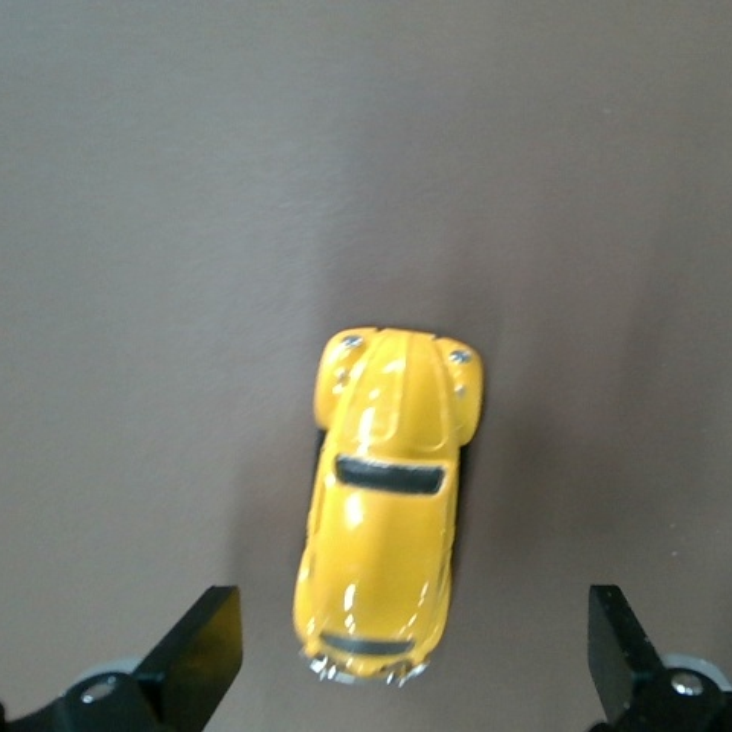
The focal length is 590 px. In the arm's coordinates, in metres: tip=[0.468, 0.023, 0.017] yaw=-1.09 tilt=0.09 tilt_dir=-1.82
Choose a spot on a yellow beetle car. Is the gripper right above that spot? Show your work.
Yellow beetle car: pixel (398, 392)
Where the gripper would land: (415, 596)
Error right in the picture ≈ -0.003 m
Error up in the picture ≈ 0.057 m
Picture right, in the arm's axes = (cos(yaw), sin(yaw)) = (cos(-1.09), sin(-1.09)) = (0.462, -0.887)
Picture up, in the arm's axes = (-sin(yaw), cos(yaw)) = (0.887, 0.462)
Move = error right × picture right + error up × picture up = -0.003 × (0.462, -0.887) + 0.057 × (0.887, 0.462) = (0.049, 0.029) m
Target = tip + move = (0.468, 0.023) + (0.049, 0.029) = (0.517, 0.052) m
Distance to move = √(0.049² + 0.029²) = 0.057 m
Lined up (within 0.02 m)? 0.057 ≥ 0.02, so no
